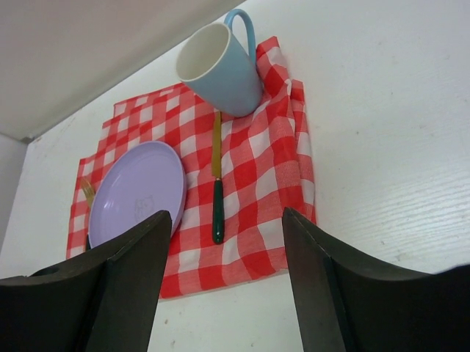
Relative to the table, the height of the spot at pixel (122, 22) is 3.2 in.
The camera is 11.9 in above the table.
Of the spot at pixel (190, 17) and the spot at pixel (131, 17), the spot at pixel (131, 17) is higher.
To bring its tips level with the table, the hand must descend 7.1 in.
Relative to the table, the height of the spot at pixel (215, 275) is 0.8 in.
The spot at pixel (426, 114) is 0.0 in above the table.
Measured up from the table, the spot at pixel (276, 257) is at 1.0 in.
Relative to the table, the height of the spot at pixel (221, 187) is 0.7 in.
